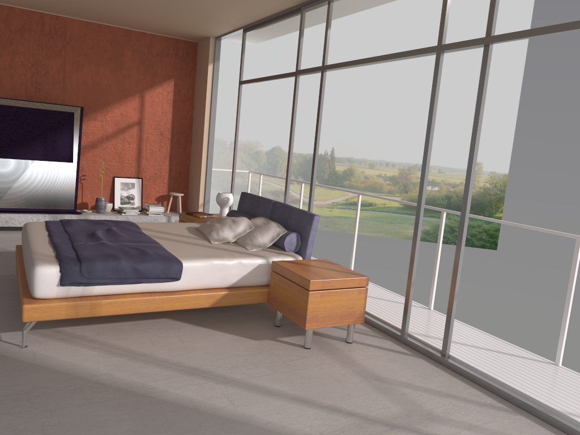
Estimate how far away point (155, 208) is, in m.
8.128
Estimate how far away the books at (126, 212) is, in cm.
798.9
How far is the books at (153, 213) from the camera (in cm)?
816.1
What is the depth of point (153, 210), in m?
8.137
